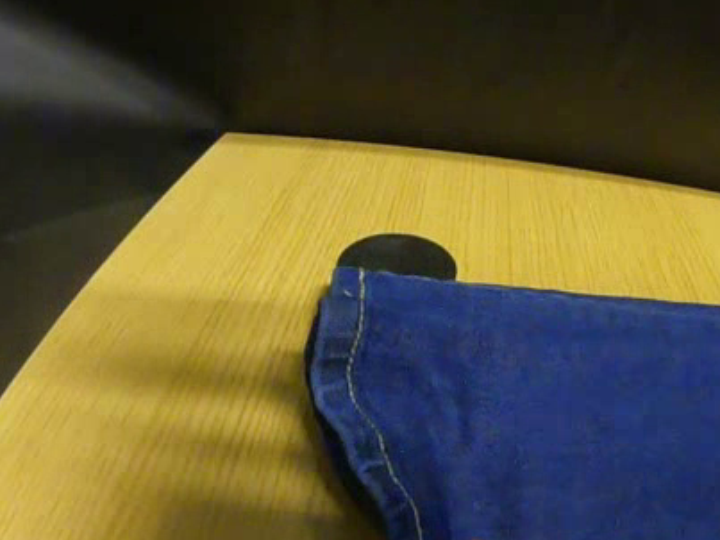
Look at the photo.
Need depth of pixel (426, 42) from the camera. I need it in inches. From the viewpoint of this photo, pixel (426, 42) is 11.0 inches away.
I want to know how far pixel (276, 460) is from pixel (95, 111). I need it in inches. The actual distance between pixel (276, 460) and pixel (95, 111) is close to 10.7 inches.
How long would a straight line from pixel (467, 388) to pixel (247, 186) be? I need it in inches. The 3D distance between pixel (467, 388) and pixel (247, 186) comes to 7.6 inches.
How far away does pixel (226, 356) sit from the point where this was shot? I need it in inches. The distance from the camera to pixel (226, 356) comes out to 8.6 inches.
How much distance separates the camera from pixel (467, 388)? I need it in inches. The distance between the lens and pixel (467, 388) is 7.5 inches.
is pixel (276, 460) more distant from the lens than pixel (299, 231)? No
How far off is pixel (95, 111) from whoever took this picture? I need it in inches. The distance from the camera to pixel (95, 111) is 12.7 inches.
